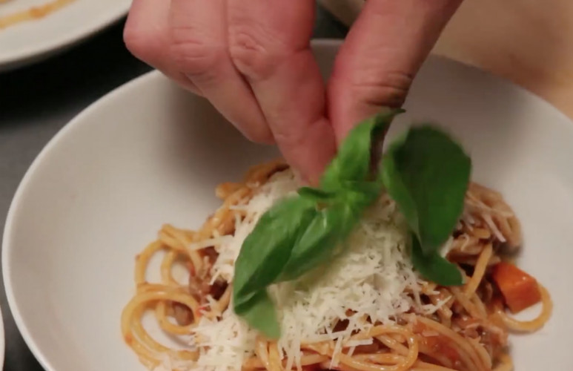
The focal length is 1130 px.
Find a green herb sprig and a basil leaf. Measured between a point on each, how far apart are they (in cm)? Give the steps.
Green herb sprig: at (344, 205), depth: about 33.5 cm
Basil leaf: at (427, 182), depth: about 34.8 cm
Offset across the image: about 2.7 cm
Depth offset = 34.8 - 33.5 = 1.3 cm
Distance = sqrt(offset across the image^2 + depth offset^2) = sqrt(2.7^2 + 1.3^2) = 3.0 cm
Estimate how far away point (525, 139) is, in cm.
39.4
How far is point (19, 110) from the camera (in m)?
0.45
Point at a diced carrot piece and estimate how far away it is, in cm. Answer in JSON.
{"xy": [516, 286], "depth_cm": 38.2}
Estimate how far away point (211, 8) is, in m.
0.34
